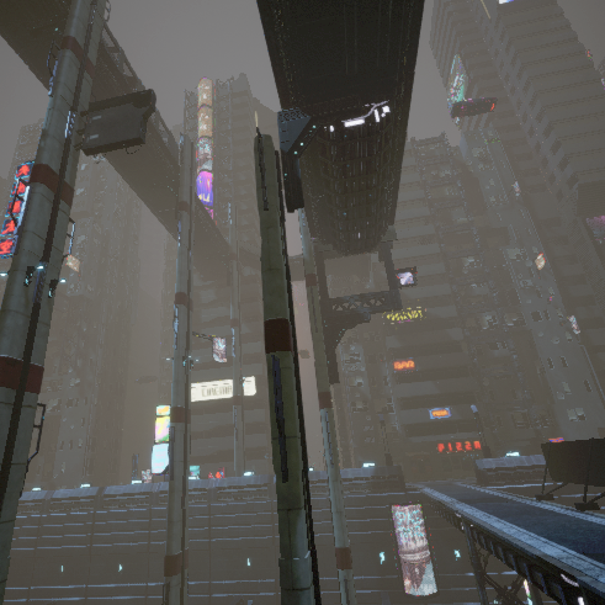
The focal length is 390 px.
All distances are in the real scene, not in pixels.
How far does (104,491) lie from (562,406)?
51.6 meters

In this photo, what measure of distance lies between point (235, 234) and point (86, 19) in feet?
103

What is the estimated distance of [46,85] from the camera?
26866 mm

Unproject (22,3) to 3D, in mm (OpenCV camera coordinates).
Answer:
(-16800, -17990, 21882)

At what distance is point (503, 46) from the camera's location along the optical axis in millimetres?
65970

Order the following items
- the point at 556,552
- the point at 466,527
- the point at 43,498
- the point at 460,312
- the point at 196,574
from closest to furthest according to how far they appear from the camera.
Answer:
the point at 556,552
the point at 466,527
the point at 196,574
the point at 43,498
the point at 460,312

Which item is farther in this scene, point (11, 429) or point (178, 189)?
point (178, 189)

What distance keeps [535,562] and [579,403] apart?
42606 millimetres

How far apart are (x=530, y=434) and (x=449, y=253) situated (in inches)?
934

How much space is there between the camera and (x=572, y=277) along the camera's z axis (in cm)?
5541

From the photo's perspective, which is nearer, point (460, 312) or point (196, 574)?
point (196, 574)

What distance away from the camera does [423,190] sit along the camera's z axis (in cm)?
5758

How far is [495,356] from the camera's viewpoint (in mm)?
51147

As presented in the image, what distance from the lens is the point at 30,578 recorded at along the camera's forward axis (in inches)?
1468

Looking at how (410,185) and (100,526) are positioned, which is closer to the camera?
(100,526)

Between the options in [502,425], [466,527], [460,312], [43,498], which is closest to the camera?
[466,527]

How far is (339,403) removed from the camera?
51532mm

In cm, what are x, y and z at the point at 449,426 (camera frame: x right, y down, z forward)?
(1643, 1399, 4655)

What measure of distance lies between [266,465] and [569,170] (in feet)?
181

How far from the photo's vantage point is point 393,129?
749 inches

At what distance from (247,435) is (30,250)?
40.0 m

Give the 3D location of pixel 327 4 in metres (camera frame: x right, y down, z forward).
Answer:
(0.82, -10.27, 13.26)

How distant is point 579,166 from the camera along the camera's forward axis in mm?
53905
